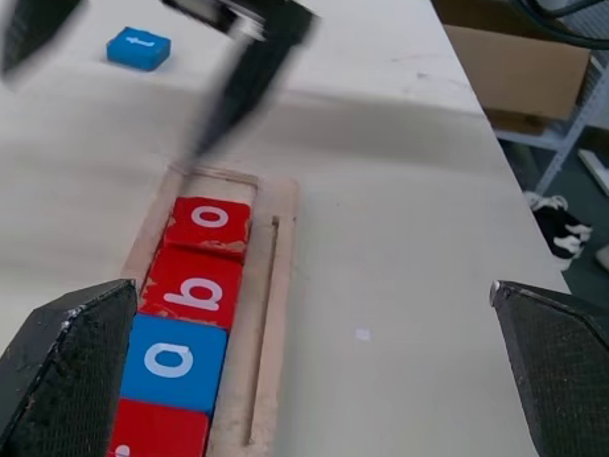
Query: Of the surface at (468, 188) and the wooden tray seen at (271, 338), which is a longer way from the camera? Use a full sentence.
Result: Ranking the surface at (468, 188) and the wooden tray seen at (271, 338) by depth, the farther comes out as the surface at (468, 188).
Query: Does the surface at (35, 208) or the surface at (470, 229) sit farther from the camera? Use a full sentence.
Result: Between the surface at (35, 208) and the surface at (470, 229), the object deeper in the scene is the surface at (470, 229).
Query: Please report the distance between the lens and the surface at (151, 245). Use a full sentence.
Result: In camera coordinates, the surface at (151, 245) has a depth of 0.200 m.
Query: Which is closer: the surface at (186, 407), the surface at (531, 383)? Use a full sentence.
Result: The nearer to the camera, of the surface at (186, 407) and the surface at (531, 383), is the surface at (531, 383).
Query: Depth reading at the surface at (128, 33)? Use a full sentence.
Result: The distance from the camera to the surface at (128, 33) comes out to 0.322 m.
